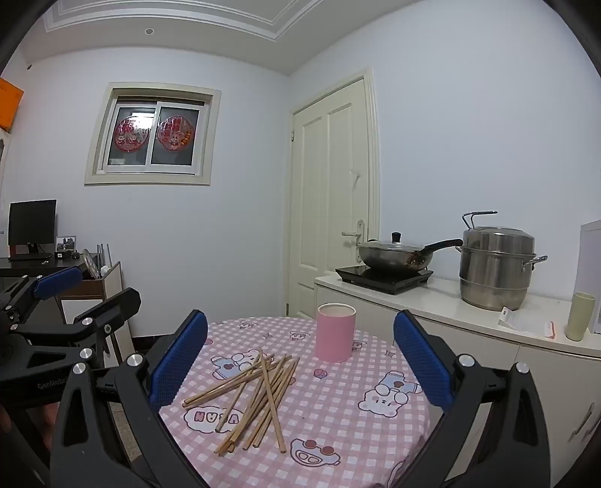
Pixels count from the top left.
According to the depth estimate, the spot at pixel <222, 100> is 160.6 centimetres from the camera.
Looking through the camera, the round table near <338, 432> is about 23.9 centimetres away.
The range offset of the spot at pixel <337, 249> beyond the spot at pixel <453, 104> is 71.4 centimetres.
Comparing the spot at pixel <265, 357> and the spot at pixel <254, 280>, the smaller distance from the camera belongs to the spot at pixel <265, 357>.
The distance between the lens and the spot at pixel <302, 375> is 38.5 centimetres.
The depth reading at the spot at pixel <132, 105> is 125.4 centimetres.
